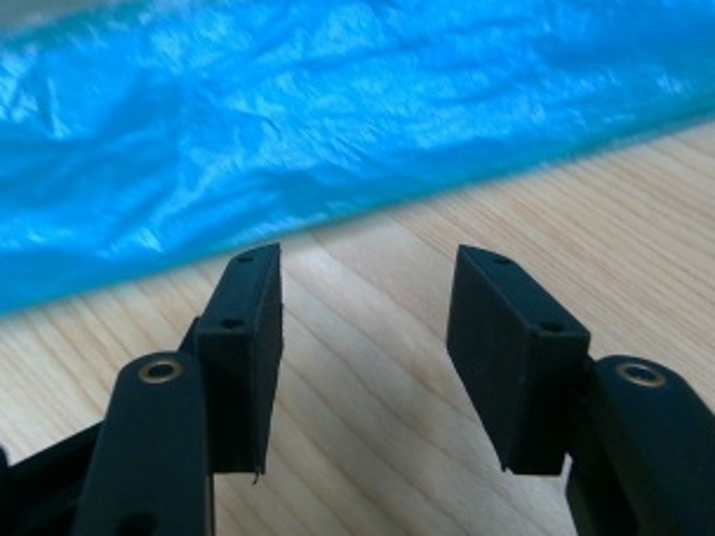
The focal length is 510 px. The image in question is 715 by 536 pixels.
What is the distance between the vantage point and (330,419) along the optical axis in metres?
0.146

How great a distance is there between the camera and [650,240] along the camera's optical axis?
17.5cm

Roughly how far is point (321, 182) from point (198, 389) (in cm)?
12.0

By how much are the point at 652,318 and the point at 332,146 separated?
0.380 feet

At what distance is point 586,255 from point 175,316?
13.4 cm

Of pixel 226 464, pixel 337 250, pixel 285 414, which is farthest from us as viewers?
pixel 337 250

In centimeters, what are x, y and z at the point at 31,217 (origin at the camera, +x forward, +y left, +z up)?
(16.5, 11.1, 1.7)

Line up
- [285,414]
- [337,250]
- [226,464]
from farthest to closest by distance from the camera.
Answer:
[337,250], [285,414], [226,464]

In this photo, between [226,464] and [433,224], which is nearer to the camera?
[226,464]

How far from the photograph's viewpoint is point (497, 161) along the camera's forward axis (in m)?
0.183

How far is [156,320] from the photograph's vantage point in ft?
0.523

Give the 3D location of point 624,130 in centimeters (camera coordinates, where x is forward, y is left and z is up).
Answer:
(19.0, -9.5, 4.9)

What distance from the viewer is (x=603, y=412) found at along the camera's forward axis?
66 mm

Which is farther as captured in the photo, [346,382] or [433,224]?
[433,224]

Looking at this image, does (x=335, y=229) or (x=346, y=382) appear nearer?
(x=346, y=382)

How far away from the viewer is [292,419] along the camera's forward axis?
146 millimetres

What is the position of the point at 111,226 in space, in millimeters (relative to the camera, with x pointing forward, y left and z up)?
(165, 83, 14)

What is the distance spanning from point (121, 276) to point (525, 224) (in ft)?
0.445

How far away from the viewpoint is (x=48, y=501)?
58mm

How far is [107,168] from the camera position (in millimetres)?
172

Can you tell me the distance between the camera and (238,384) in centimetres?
7.3

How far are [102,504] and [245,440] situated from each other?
0.030 metres

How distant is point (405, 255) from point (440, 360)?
37 mm
